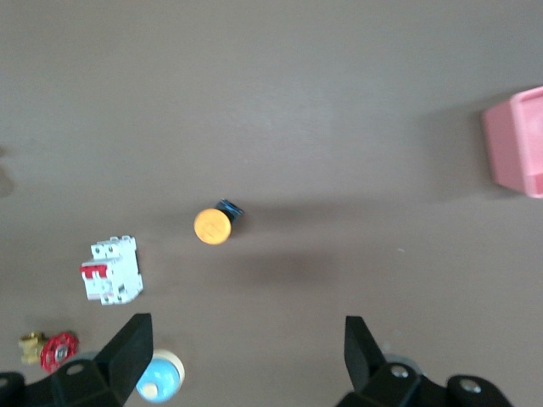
Measured along the approach axis, the fingertips are short of the pink box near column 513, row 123 by 18.1 cm.
To point right at the yellow button near column 212, row 224, I need to shift 5.3 cm left and 1.6 cm up.
Moving straight along its axis, the tool tip reaches the level of the breaker after 22.2 cm.
Along the gripper's pointing direction, the yellow button near column 212, row 224 lies ahead of the fingertips by 19.4 cm.
